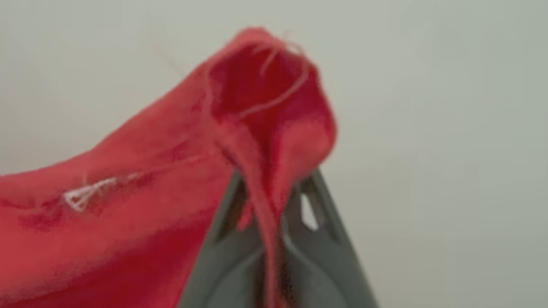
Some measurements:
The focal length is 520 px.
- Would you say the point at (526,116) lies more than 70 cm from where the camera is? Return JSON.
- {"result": false}
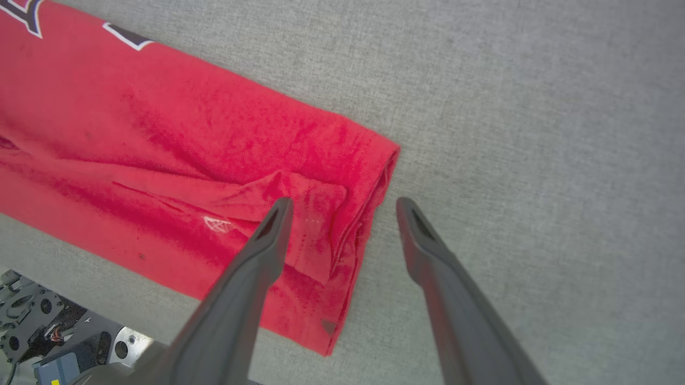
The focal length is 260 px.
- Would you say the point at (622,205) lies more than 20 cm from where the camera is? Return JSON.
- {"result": false}
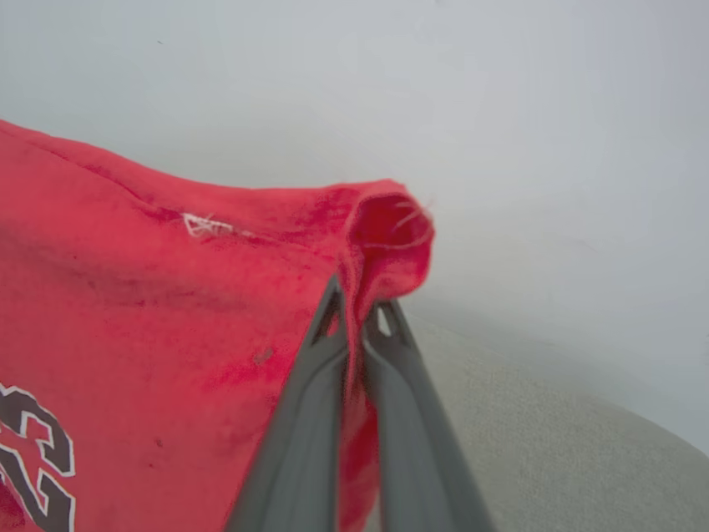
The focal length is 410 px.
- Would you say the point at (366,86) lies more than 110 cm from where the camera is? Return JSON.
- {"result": false}
